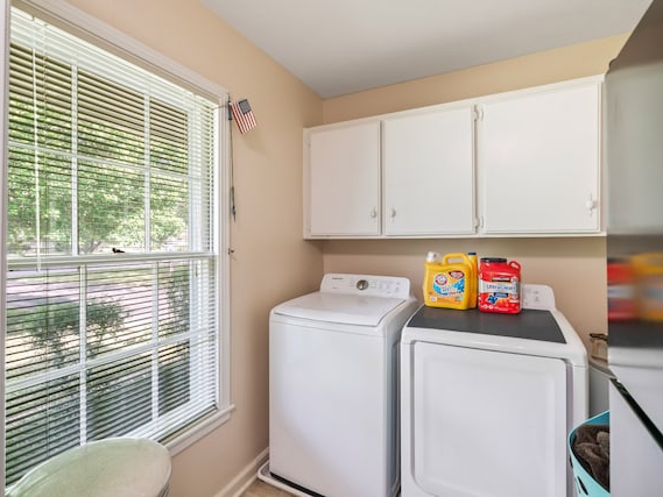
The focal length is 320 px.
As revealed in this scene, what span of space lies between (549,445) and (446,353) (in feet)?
1.63

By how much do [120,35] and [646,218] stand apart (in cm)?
164

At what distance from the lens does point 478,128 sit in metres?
1.94

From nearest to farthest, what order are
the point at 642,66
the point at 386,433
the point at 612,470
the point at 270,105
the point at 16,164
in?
the point at 642,66 < the point at 612,470 < the point at 16,164 < the point at 386,433 < the point at 270,105

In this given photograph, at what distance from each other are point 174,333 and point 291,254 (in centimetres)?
102

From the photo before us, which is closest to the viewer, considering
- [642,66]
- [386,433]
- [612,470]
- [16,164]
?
[642,66]

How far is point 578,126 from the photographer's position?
5.66ft

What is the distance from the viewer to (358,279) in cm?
226

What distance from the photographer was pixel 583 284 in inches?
79.6

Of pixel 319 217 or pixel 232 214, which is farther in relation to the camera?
pixel 319 217

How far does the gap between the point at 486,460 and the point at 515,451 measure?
129 mm

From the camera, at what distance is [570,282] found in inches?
80.7

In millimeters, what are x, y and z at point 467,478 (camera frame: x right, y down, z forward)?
(600, 1020, 1450)

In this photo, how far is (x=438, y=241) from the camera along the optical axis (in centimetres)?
235

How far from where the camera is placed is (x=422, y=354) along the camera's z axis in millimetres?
1532

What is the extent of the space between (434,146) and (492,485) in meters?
1.77

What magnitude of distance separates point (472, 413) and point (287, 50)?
221 cm

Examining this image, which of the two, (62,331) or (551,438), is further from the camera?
(551,438)

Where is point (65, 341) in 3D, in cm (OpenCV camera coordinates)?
(-91, 32, 108)

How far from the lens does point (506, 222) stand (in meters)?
1.89

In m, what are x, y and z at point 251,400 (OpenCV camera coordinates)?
(-0.48, 0.91, 1.91)

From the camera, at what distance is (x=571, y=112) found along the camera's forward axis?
5.68 ft

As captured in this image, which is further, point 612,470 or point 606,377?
point 606,377
